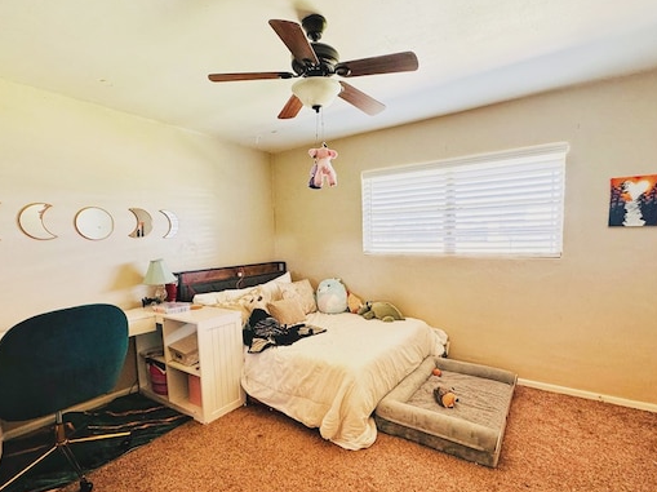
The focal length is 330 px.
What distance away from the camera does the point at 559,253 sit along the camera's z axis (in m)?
2.56

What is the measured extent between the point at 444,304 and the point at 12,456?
3.42 metres

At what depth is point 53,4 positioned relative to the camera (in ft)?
5.44

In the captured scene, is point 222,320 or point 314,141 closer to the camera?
point 222,320

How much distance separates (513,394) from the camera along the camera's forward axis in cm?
252

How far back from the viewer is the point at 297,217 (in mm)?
4128

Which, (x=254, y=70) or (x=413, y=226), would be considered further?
(x=413, y=226)

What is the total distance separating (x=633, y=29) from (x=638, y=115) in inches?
29.4

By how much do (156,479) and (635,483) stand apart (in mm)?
2645

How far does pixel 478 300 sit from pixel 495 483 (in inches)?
61.2

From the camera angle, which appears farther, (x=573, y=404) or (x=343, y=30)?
(x=573, y=404)

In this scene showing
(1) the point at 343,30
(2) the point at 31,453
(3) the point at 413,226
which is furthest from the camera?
(3) the point at 413,226

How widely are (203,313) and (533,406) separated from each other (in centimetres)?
272

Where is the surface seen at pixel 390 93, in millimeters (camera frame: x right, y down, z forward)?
(496, -1189, 2618)

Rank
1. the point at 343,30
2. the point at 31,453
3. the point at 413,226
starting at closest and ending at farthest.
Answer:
the point at 343,30 < the point at 31,453 < the point at 413,226

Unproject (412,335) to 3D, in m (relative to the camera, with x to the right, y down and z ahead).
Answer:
(0.72, 0.77, 2.73)

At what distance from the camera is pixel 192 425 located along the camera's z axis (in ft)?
7.92

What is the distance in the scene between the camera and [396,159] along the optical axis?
11.1ft

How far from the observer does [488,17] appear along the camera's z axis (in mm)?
1728

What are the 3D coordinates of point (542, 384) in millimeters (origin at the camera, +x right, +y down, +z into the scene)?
(1840, 1186, 2663)

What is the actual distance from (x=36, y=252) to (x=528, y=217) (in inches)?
150

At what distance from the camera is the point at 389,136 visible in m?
3.41

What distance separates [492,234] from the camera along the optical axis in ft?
9.35
